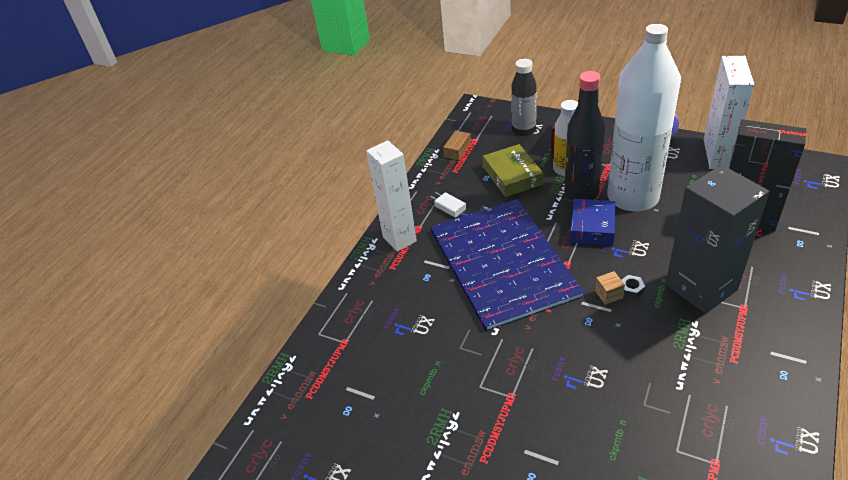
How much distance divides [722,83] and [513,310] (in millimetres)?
533

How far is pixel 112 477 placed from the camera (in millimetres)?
1786

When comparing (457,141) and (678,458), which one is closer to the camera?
(678,458)

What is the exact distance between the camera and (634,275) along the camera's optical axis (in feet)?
3.535

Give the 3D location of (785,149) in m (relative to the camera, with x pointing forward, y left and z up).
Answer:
(1.011, -0.524, 0.131)

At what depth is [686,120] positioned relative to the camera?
2.613m

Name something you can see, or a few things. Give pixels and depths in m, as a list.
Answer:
- box [727, 109]: 1.148 m
- book [505, 264]: 1.106 m

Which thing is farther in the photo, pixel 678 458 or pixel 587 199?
pixel 587 199

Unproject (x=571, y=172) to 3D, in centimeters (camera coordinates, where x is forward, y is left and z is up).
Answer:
(117.6, -24.9, 11.4)

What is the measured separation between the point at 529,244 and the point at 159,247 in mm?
1667

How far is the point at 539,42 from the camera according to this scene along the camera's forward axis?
3.132 meters

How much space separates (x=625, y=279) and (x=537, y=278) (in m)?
0.131

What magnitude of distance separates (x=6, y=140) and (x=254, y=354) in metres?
1.790

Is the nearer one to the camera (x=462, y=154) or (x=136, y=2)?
(x=462, y=154)

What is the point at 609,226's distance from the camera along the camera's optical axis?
1119 millimetres

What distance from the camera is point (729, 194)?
0.905m

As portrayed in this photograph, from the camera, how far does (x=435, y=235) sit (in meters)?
1.171

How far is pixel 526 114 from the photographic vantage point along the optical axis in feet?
4.349
